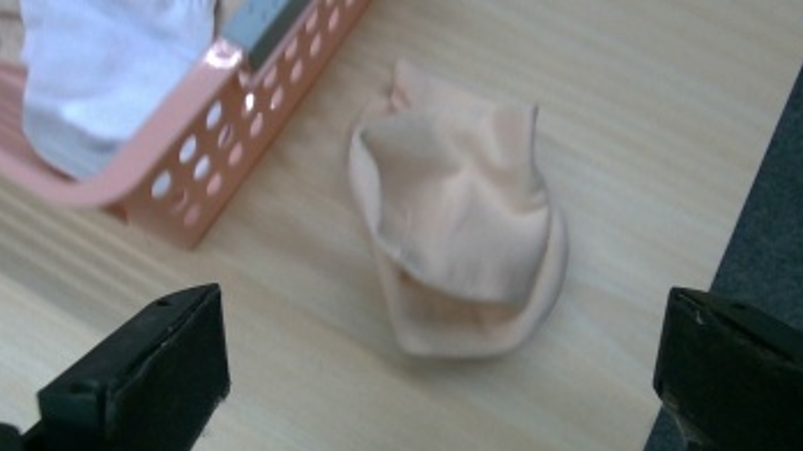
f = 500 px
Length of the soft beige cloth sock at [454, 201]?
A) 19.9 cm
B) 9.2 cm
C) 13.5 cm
C
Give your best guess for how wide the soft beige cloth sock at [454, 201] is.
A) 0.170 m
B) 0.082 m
B
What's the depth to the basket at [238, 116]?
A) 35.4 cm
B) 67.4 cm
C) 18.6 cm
C
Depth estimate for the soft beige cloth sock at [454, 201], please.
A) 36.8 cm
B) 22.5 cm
B
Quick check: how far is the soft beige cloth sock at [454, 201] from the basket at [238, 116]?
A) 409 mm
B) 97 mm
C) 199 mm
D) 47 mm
B
